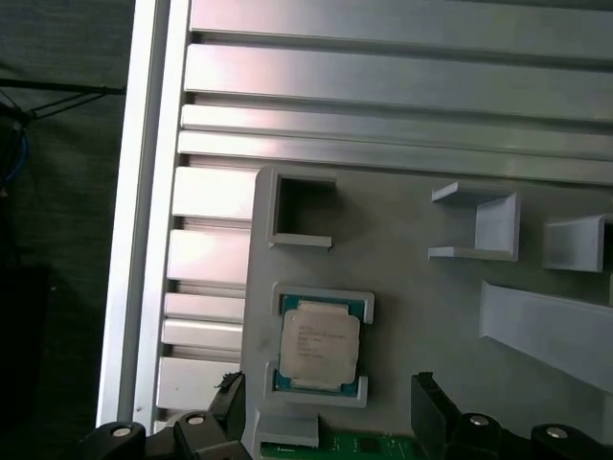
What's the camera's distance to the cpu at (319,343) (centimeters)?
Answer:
21 cm.
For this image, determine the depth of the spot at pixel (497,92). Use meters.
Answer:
0.24 m.
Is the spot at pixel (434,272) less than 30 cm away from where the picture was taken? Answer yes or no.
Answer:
Yes.
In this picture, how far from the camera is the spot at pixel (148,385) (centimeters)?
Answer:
23 cm.
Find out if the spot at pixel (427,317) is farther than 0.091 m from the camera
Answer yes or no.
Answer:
Yes.
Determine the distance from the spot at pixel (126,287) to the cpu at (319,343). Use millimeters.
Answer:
125 mm.
